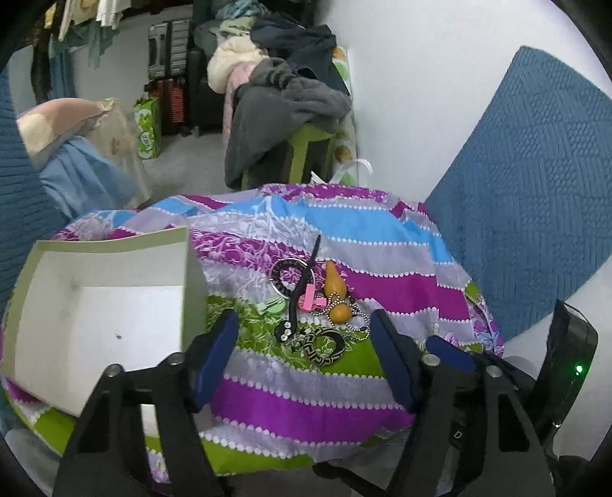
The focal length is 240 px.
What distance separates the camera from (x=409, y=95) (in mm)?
514

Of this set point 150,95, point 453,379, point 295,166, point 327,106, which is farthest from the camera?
point 150,95

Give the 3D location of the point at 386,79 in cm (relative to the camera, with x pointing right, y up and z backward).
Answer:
(27.2, 56.5, -58.3)

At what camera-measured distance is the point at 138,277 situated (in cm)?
24.2

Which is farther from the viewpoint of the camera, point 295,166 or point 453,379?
point 295,166

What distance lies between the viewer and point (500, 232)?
0.989ft

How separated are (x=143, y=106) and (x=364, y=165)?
1.17 meters

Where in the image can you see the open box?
(96, 306)

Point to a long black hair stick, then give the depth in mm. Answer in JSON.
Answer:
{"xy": [304, 283], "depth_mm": 302}

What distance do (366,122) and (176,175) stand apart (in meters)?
0.95

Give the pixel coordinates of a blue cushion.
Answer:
(536, 191)

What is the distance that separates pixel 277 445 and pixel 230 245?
24.7 cm

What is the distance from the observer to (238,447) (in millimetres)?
170

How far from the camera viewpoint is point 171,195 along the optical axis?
0.96 m

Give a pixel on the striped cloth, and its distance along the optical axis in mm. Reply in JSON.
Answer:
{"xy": [306, 401], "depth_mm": 213}

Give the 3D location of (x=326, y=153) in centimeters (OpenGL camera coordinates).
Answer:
(8.6, 36.8, -82.6)

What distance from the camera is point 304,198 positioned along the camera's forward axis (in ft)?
1.33

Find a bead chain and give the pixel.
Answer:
(356, 325)

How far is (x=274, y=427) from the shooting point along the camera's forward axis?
7.56 inches

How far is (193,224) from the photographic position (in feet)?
1.10

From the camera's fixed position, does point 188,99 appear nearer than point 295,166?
No

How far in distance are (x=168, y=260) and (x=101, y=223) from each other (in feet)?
0.62
